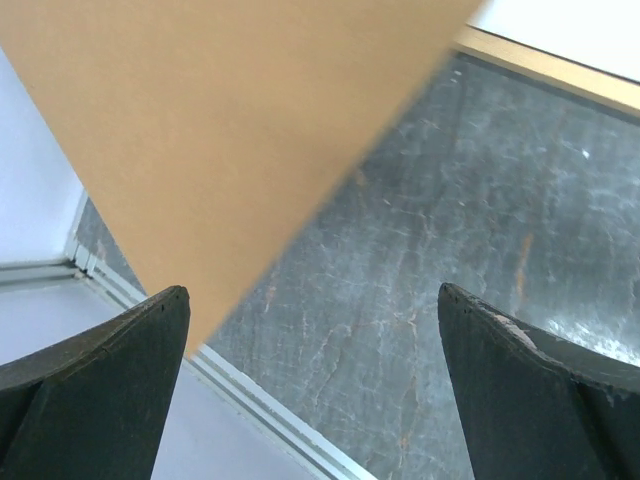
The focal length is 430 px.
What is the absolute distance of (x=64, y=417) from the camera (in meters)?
0.075

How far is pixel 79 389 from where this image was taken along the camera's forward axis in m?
0.080

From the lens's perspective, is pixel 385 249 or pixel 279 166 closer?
pixel 279 166

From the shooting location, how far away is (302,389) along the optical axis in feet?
1.583

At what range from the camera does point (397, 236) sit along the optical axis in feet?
1.416

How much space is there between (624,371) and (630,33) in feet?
1.246

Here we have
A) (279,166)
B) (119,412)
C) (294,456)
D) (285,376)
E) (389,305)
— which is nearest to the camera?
(119,412)

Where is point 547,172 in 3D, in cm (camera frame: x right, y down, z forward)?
(19.7, -5.8, 37.3)

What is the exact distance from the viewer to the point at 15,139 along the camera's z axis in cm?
53.3

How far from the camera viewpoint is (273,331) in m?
0.496

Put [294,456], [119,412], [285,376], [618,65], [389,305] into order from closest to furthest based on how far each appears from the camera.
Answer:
[119,412] < [618,65] < [389,305] < [285,376] < [294,456]

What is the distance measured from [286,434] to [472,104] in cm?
42.1

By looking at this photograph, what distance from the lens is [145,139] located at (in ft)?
0.994

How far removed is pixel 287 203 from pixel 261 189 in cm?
2.1

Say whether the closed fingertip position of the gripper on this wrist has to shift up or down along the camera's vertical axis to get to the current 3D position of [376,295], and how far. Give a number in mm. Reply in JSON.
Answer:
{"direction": "down", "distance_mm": 37}

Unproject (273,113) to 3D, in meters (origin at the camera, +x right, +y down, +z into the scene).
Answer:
(-0.025, -0.069, 0.236)

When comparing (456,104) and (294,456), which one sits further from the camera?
(294,456)

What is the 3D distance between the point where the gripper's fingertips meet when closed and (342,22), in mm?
133

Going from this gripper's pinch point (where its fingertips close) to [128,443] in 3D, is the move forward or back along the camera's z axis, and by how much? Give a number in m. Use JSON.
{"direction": "back", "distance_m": 0.049}

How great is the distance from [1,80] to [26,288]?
0.282 metres

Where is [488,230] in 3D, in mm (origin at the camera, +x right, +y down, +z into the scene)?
(154, -9, 395)

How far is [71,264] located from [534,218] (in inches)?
25.60

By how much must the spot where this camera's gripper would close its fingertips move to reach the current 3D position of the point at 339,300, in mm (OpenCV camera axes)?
(24, 45, 311)

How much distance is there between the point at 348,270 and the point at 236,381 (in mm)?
204

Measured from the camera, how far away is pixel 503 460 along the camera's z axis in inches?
3.82

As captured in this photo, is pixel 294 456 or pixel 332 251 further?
pixel 294 456

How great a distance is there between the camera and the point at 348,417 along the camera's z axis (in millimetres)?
459
